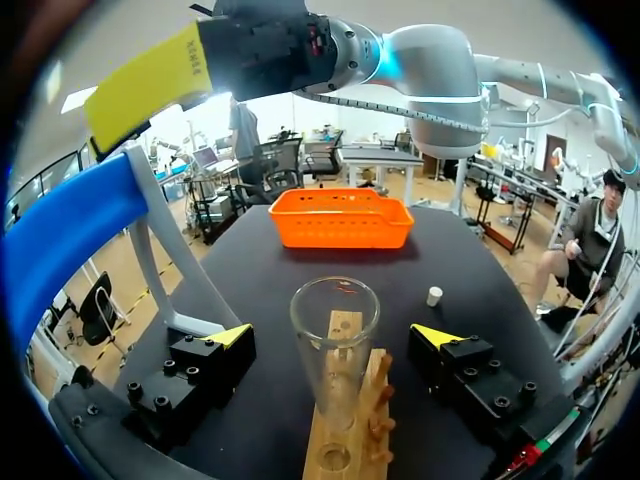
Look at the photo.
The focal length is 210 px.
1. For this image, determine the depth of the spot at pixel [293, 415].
17.7 cm.
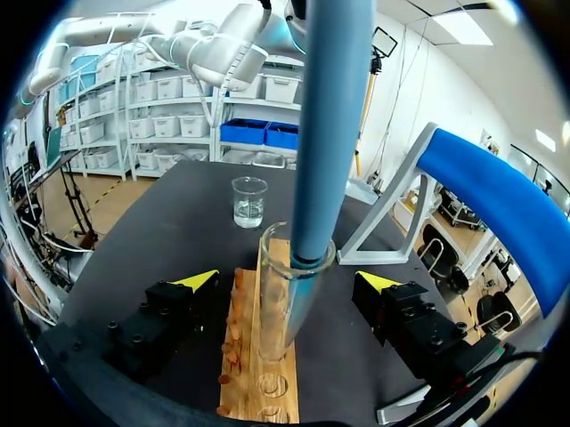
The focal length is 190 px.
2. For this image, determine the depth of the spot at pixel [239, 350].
15.6 cm.
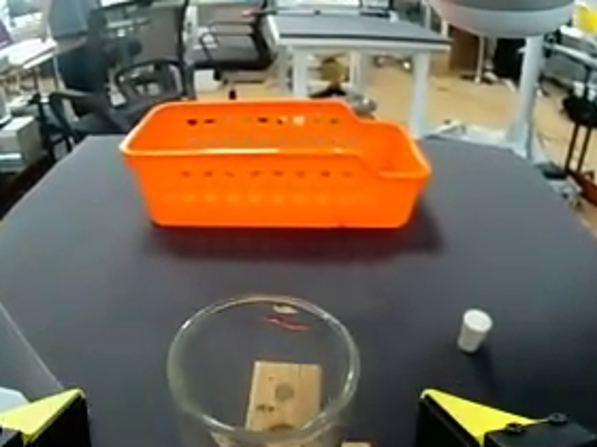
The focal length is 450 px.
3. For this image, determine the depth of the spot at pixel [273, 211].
43.5 cm.
